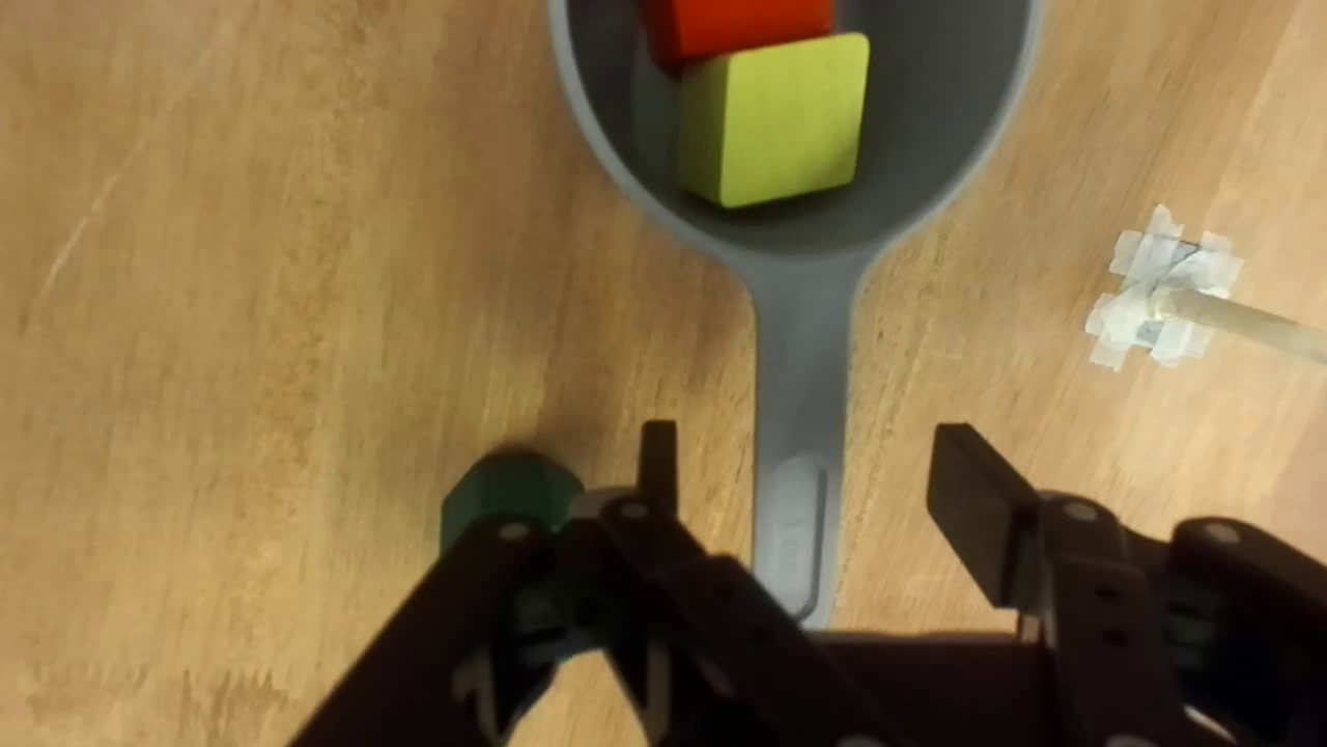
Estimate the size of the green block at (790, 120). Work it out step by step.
Actual size: about 4.0 cm
Opposite edges: (679, 139), (862, 108)
Size in the image = sqrt((862 - 679)^2 + (139 - 108)^2) = 186 px
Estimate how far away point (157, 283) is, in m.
0.166
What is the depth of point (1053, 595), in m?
0.095
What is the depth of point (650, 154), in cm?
18.0
